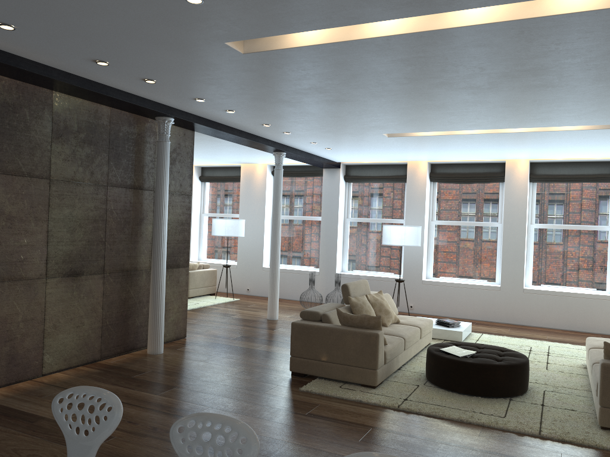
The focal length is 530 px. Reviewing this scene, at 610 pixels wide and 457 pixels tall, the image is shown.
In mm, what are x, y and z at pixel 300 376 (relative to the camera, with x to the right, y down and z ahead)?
(-48, 1603, 5720)

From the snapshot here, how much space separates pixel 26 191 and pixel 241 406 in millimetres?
2919

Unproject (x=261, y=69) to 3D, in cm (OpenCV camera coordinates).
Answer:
(-39, -140, 465)

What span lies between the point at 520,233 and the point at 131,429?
25.5ft

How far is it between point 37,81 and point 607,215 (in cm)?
906

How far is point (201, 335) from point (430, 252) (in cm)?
515

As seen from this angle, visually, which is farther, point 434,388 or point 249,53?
point 434,388

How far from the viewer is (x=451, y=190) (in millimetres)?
10513

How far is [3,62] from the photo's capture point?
4.41 m

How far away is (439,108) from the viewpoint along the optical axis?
19.1ft

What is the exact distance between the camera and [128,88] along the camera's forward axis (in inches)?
217

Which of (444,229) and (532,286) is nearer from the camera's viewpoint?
(532,286)

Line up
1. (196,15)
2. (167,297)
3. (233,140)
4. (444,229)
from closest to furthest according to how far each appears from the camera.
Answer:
(196,15) < (167,297) < (233,140) < (444,229)

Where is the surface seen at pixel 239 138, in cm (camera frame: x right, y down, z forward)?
(-97, -133, 778)

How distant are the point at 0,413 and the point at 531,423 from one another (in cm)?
445

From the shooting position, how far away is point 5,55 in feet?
14.5

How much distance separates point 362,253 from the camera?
37.0ft

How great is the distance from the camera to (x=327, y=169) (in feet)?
37.1

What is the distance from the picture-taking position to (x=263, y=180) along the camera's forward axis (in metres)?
12.0

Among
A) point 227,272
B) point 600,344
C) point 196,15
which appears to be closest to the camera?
point 196,15

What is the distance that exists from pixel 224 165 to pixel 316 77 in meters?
7.97

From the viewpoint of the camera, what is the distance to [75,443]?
7.93 ft

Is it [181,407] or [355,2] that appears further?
[181,407]
